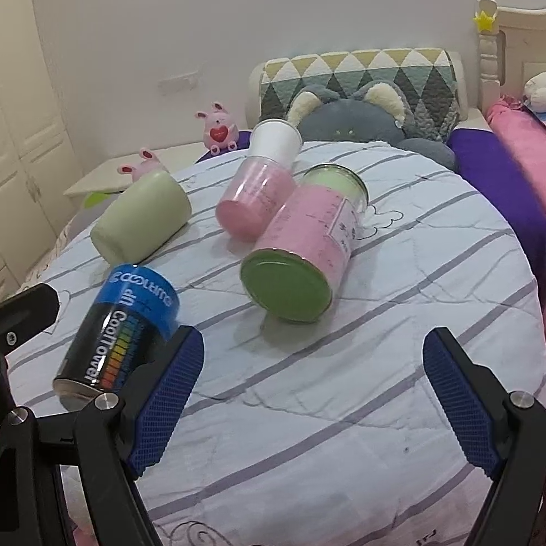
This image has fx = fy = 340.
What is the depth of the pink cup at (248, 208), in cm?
33.6
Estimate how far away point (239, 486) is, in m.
0.146
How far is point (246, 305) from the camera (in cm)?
26.5
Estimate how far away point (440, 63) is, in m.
0.940
